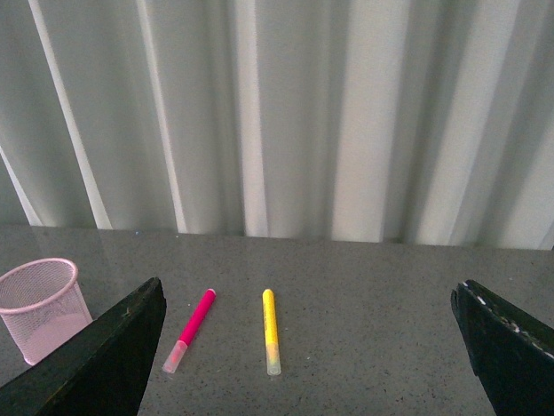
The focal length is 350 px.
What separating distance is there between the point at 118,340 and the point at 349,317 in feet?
1.427

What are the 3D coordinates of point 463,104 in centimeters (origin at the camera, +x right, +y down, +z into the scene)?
(27.1, -15.0, 51.1)

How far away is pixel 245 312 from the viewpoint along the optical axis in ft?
1.583

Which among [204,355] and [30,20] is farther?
[30,20]

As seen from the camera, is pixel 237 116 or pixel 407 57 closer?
pixel 407 57

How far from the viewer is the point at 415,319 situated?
0.469m

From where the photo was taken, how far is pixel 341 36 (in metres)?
0.502

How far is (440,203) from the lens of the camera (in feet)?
1.947

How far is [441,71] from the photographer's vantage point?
52.0 cm

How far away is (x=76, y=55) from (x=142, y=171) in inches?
8.59

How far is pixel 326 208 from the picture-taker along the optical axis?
25.67 inches

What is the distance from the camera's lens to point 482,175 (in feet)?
1.892

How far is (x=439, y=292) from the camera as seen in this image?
0.517 meters

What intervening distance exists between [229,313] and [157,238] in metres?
0.244

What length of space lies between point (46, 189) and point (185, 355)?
1.510ft

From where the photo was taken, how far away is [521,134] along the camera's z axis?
1.824 feet

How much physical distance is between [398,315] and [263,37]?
1.369ft

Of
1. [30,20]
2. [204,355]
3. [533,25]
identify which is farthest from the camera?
[30,20]

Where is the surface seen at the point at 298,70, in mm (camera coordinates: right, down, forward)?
(32, -201, 519)

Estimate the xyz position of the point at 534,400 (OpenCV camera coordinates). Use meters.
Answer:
(0.053, 0.039, 0.072)

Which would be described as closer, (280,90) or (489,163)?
(280,90)

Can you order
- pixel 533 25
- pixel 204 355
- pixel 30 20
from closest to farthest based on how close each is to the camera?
pixel 204 355 < pixel 533 25 < pixel 30 20

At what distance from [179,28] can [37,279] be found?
0.383 metres
